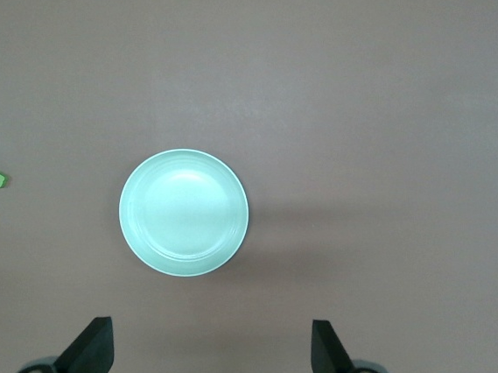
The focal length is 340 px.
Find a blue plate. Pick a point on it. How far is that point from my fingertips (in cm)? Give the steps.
Where the fingertips would meet: at (215, 327), depth ≈ 16.4 cm
Blue plate: at (184, 210), depth ≈ 53.9 cm
Ahead = object depth - fingertip depth = 53.9 - 16.4 = 37.5 cm
Right of the fingertips ≈ -7.4 cm
Down from the fingertips ≈ -4.9 cm
Total distance = sqrt(ahead^2 + right^2 + down^2) = sqrt(37.5^2 + (-7.4)^2 + (-4.9)^2) = 38.5 cm
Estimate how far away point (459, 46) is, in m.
0.502
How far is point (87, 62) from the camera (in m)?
0.512
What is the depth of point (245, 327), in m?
0.565
